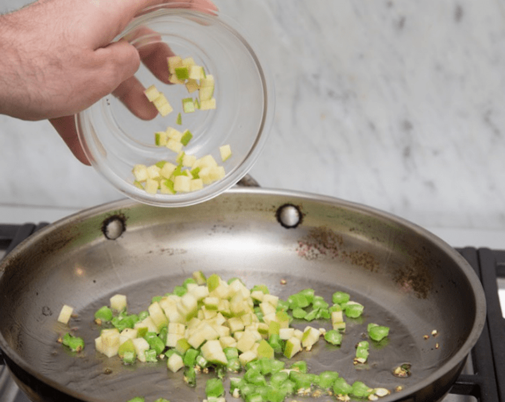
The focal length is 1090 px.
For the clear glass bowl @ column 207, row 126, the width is 12.0 cm.
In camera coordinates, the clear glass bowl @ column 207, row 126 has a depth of 69.2 cm.
